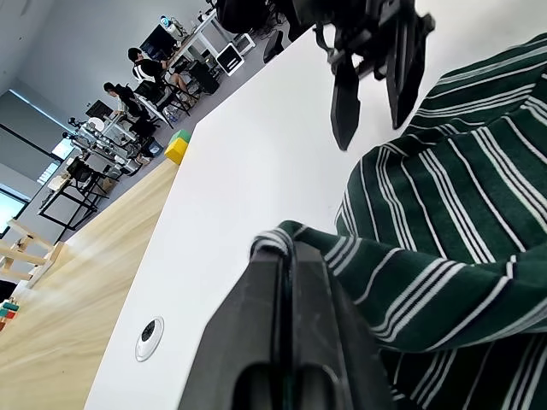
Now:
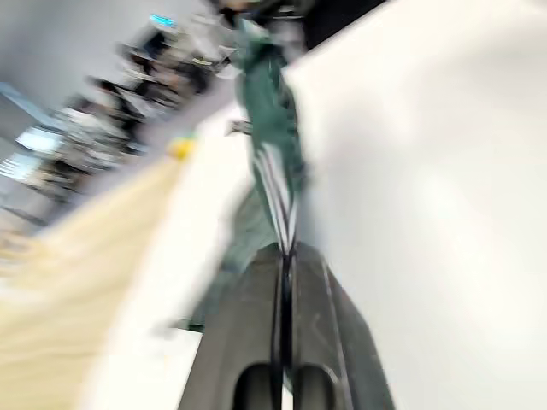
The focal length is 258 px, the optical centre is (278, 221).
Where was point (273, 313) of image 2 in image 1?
on the gripper
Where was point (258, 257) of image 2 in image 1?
on the gripper
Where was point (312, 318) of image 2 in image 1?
on the gripper
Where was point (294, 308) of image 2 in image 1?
on the gripper
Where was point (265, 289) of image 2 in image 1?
on the gripper
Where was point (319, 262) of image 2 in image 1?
on the gripper
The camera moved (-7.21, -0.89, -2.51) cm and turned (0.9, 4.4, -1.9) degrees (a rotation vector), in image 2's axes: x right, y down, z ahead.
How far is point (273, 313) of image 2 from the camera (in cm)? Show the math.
Match in image 1: it moves with the camera, so can't triangulate
Depth by eye ≈ 6.2 cm
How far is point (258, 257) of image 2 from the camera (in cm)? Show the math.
Match in image 1: it moves with the camera, so can't triangulate
Depth by eye ≈ 8.1 cm
